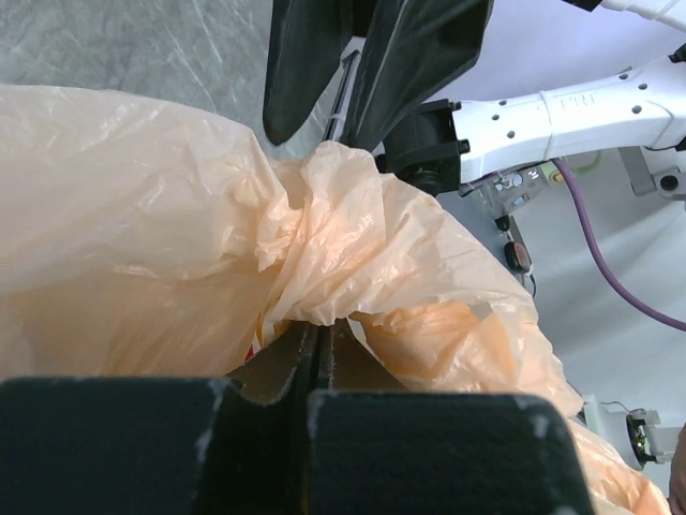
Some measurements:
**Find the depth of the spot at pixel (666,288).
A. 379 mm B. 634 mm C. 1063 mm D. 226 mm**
C

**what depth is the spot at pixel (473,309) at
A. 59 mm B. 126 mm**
B

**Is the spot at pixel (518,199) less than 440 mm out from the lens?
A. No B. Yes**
A

